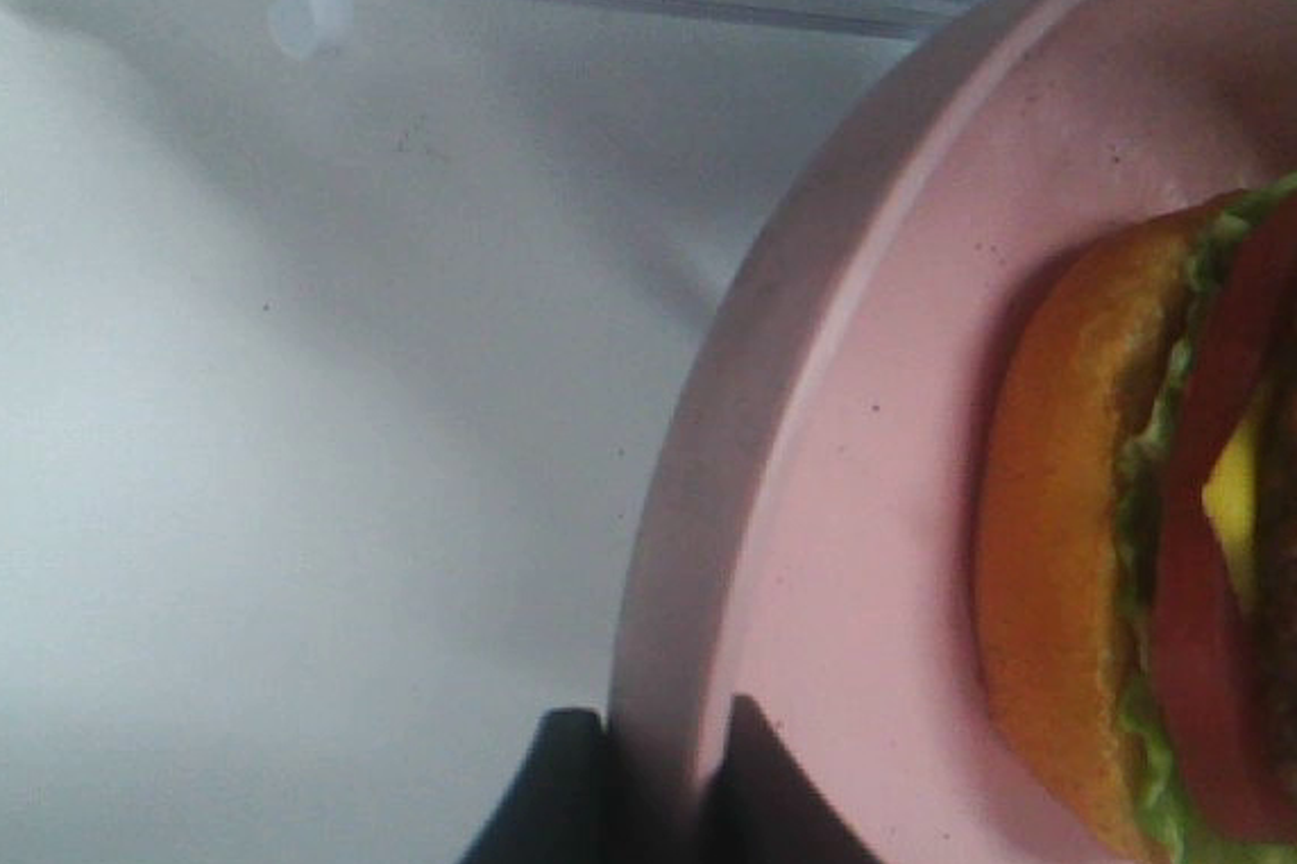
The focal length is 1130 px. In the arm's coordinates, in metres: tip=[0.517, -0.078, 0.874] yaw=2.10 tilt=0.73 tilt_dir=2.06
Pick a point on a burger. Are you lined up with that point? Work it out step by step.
Burger: at (1137, 602)
Spot straight below the gripper: (163, 473)
Error right in the picture ≈ 0.067 m
Error up in the picture ≈ 0.008 m, after correcting for the viewing angle (in raw pixels, the point is below the landing spot)
Picture right, in the arm's axes = (cos(yaw), sin(yaw)) = (cos(2.10), sin(2.10)) = (-0.505, 0.863)
Picture up, in the arm's axes = (-sin(yaw), cos(yaw)) = (-0.863, -0.505)
Move = error right · picture right + error up · picture up = 0.067 · (-0.505, 0.863) + 0.008 · (-0.863, -0.505) = (-0.041, 0.054) m
Goal = tip + move = (0.517, -0.078) + (-0.041, 0.054) = (0.476, -0.024) m
Distance to move = √((-0.041)² + 0.054²) = 0.068 m
Lined up (within 0.02 m)? 0.068 ≥ 0.02, so no
